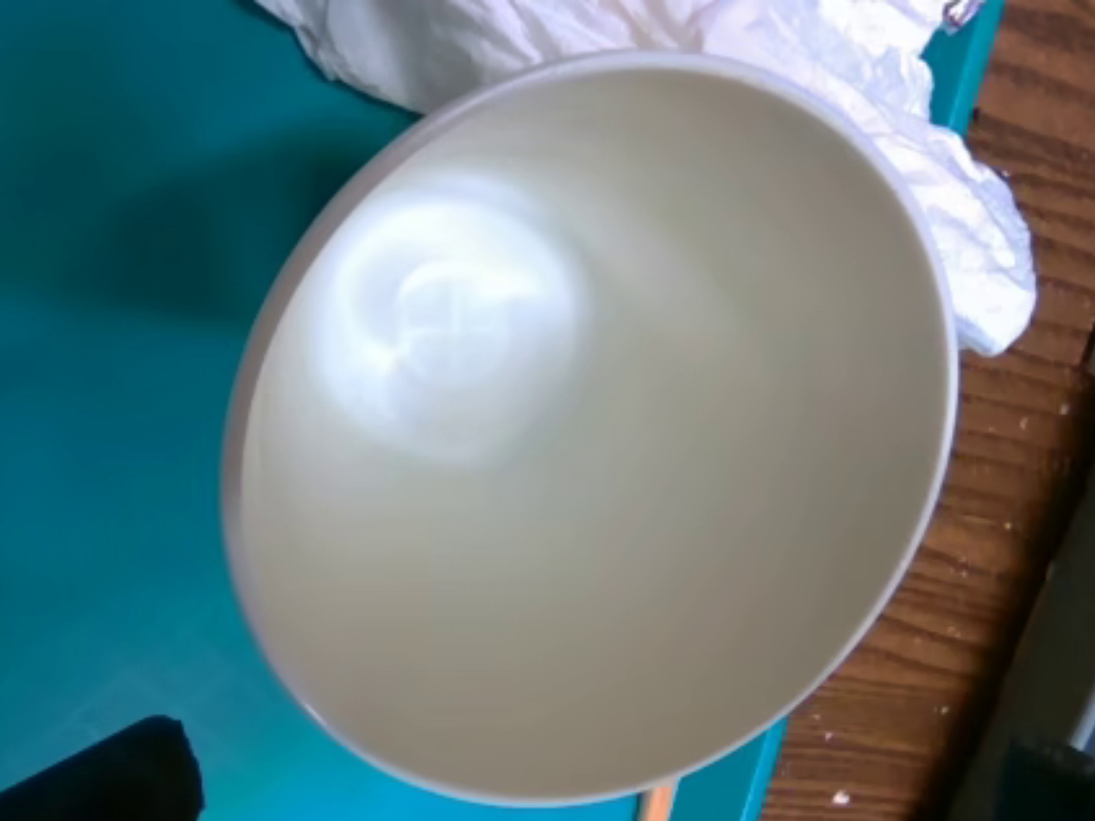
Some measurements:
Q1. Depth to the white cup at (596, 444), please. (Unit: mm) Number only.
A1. 131

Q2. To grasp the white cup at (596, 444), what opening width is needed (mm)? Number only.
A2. 73

